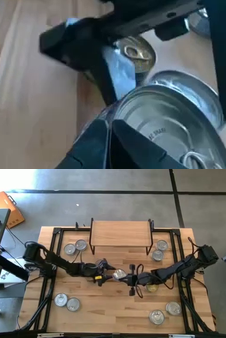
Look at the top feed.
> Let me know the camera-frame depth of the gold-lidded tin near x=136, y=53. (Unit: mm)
About 326 millimetres.
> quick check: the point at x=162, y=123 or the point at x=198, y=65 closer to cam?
The point at x=162, y=123.
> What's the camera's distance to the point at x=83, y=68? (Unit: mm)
About 198 millimetres.
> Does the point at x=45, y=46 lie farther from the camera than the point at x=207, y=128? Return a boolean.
True
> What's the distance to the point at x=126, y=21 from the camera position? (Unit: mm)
About 195 millimetres.
